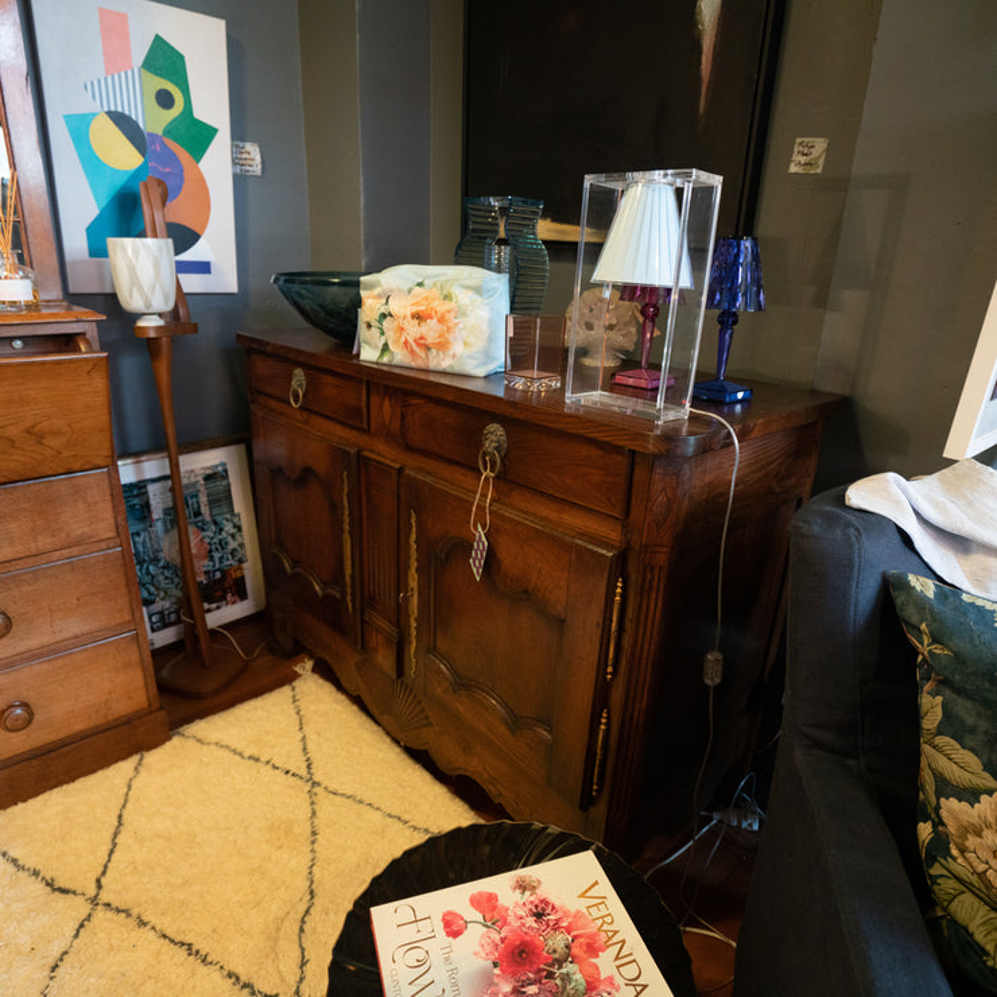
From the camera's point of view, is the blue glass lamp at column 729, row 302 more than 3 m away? no
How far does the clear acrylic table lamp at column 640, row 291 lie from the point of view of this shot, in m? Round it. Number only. 1.3
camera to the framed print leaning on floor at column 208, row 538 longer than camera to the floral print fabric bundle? yes
